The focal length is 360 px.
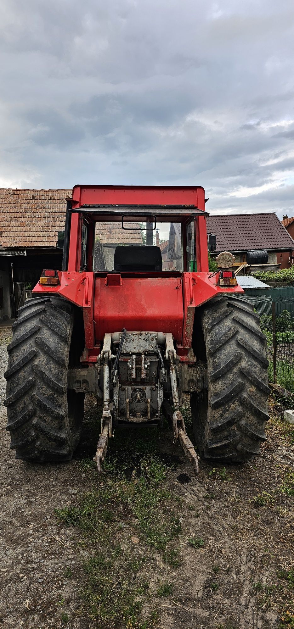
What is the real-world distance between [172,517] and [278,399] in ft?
8.94

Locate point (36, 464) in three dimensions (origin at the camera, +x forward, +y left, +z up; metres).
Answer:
(3.25, 0.99, -1.34)

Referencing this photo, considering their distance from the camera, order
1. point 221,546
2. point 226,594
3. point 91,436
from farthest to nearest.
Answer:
1. point 91,436
2. point 221,546
3. point 226,594

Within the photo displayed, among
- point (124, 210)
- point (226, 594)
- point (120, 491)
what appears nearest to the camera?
point (226, 594)

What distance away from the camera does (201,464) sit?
3191 mm

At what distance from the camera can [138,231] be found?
4.12 m

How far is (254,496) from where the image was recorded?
9.07 feet

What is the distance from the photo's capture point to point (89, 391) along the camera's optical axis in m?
3.30

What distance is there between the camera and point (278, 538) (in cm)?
231

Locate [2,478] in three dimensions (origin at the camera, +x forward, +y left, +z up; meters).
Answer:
(3.07, 1.22, -1.39)

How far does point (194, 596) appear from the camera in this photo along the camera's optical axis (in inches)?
73.9

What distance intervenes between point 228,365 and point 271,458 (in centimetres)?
124

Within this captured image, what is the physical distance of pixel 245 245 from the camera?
2105 centimetres

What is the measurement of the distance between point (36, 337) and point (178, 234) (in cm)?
204

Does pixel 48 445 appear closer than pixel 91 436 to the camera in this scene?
Yes

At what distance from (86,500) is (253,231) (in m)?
21.7

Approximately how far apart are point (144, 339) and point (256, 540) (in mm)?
1621

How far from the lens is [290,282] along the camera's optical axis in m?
14.5

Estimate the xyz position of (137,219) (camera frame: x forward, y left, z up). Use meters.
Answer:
(3.89, 0.10, 1.01)

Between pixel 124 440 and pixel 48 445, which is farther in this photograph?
pixel 124 440

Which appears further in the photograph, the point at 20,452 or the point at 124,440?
the point at 124,440

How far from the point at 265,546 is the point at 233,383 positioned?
41.3 inches

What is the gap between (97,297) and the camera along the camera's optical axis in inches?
127
